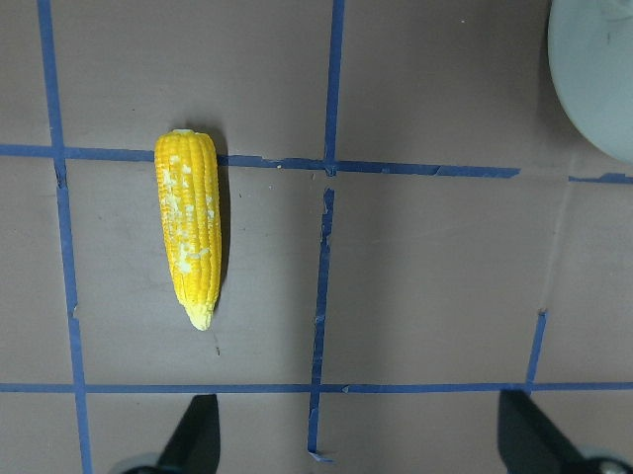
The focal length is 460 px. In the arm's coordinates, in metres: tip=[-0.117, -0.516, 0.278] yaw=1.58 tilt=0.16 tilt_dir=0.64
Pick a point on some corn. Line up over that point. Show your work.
Corn: at (185, 162)
Going straight down, the gripper lands at: (304, 226)
Error right in the image: about -0.095 m
Error up in the image: about 0.068 m
Image right, in the arm's axes = (cos(yaw), sin(yaw)) = (cos(1.58), sin(1.58)) = (-0.009, 1.000)
Image up, in the arm's axes = (-sin(yaw), cos(yaw)) = (-1.000, -0.009)
Move = error right * image right + error up * image up = -0.095 * (-0.009, 1.000) + 0.068 * (-1.000, -0.009) = (-0.067, -0.096) m
Target = tip + move = (-0.117, -0.516) + (-0.067, -0.096) = (-0.184, -0.612) m
Length of the move = sqrt((-0.067)^2 + (-0.096)^2) = 0.117 m
Lined up before the move (within 0.02 m)? 0.117 >= 0.02, so no
